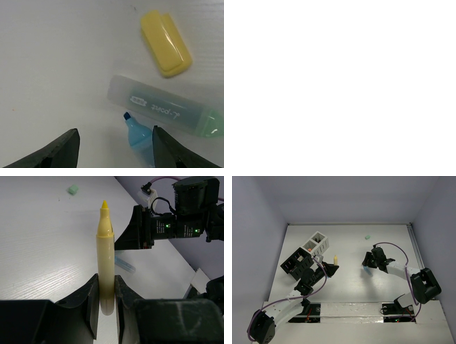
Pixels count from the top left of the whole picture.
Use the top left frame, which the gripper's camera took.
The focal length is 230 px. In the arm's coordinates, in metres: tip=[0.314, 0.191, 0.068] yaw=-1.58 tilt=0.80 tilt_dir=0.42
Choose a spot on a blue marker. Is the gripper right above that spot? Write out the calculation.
Blue marker: at (140, 136)
Going straight down, the gripper lands at: (135, 120)
Error right in the picture ≈ 0.005 m
Error up in the picture ≈ -0.012 m
Picture right, in the arm's axes = (cos(yaw), sin(yaw)) = (cos(-1.58), sin(-1.58)) = (-0.009, -1.000)
Picture up, in the arm's axes = (-sin(yaw), cos(yaw)) = (1.000, -0.009)
Move = error right · picture right + error up · picture up = 0.005 · (-0.009, -1.000) + (-0.012) · (1.000, -0.009) = (-0.012, -0.005) m
Goal = tip + move = (0.314, 0.191) + (-0.012, -0.005) = (0.302, 0.186) m
Distance to move = √((-0.012)² + (-0.005)²) = 0.013 m
Lined up (within 0.02 m)? 0.013 < 0.02, so yes
